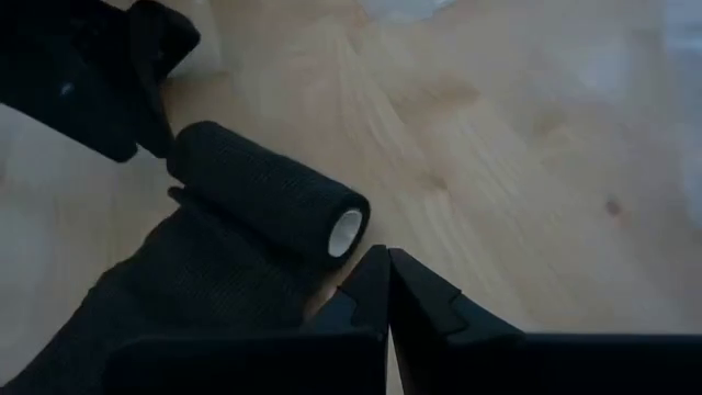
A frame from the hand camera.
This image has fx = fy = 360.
How far does the camera sit from the spot at (563,319), in cm? Estimated at 12.3 cm.
Compute the depth of the spot at (314,281) in camera coordinates. In cm, please. About 15.2 cm.
Now find how far the spot at (398,76) is from the spot at (286,109). In cm, please. About 6.9 cm, straight-line.
Checking: how far is the spot at (286,109) from my camera right now, in cm? It's 21.5 cm away.
What's the camera depth reading for the spot at (398,76), in cm? The depth is 20.7 cm.
What is the distance between the camera and the spot at (297,146), in cm? The depth is 19.7 cm.
The spot at (74,178) or the spot at (114,109): which one is nearer the camera? Should be the spot at (114,109).
